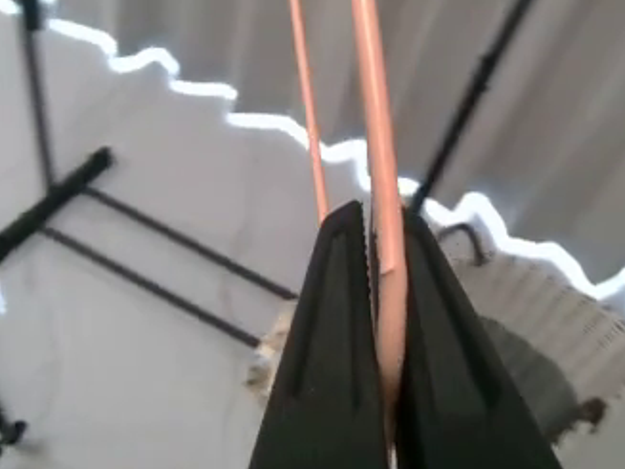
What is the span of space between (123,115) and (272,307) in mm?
660

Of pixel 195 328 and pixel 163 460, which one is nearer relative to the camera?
pixel 163 460

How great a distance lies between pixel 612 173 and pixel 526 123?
22.1 centimetres

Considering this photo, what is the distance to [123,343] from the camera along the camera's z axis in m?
1.21

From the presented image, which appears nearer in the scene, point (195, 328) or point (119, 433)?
point (119, 433)

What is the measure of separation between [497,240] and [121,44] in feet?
3.69

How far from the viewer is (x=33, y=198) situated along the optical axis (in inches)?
54.21

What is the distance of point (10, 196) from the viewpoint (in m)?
1.36

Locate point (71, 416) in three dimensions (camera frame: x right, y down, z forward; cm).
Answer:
(-43.1, 32.6, 110.3)

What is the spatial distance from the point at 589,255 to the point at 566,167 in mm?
260

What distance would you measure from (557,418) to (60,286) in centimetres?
97.5

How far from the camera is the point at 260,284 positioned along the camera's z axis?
1364mm

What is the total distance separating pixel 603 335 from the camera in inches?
37.92

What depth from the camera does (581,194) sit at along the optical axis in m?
1.42

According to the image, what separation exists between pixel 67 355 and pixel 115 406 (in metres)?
0.14

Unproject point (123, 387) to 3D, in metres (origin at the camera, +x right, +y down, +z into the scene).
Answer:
(-0.355, 0.288, 1.159)

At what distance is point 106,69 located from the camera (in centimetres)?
167.1

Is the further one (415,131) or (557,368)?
(415,131)

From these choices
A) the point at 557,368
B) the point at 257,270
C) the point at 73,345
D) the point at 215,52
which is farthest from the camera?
the point at 215,52

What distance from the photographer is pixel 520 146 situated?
4.570 ft

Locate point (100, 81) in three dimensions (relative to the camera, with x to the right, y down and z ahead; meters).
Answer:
(-0.561, -0.405, 1.637)

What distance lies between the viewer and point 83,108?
157.1 centimetres

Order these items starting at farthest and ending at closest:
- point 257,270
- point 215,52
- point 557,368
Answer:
1. point 215,52
2. point 257,270
3. point 557,368
